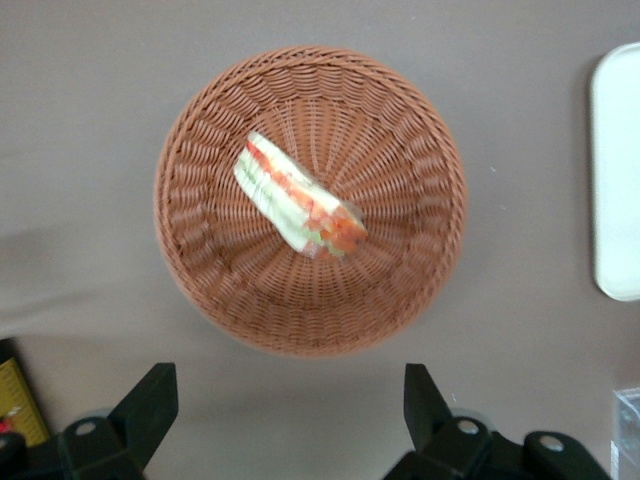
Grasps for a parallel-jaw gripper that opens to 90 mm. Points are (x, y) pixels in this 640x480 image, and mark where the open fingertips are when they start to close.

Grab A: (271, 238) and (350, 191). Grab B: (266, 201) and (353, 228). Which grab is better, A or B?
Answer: A

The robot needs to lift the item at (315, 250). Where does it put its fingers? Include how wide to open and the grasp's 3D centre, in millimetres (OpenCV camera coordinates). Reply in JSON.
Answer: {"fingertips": [[263, 232], [353, 187]], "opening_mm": 82, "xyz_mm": [-12, -28, 316]}

